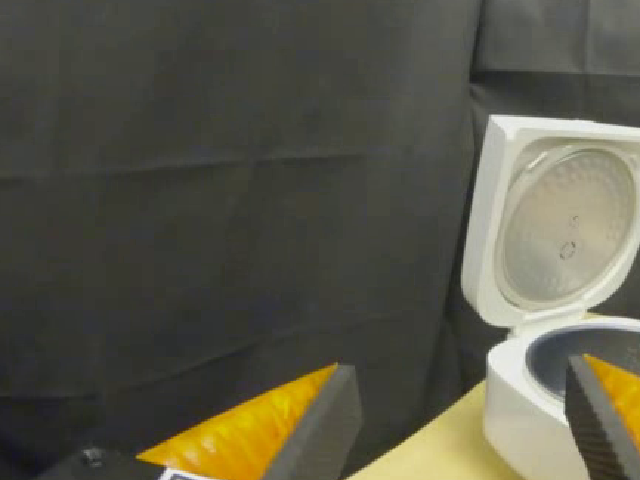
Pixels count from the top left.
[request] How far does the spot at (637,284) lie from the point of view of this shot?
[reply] Around 35.0 inches.
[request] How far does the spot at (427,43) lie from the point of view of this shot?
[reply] Around 39.1 inches.
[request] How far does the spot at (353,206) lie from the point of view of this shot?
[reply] Around 38.4 inches.
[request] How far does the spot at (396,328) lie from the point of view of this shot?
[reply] Around 43.8 inches.
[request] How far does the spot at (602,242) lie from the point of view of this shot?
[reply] Around 20.6 inches.
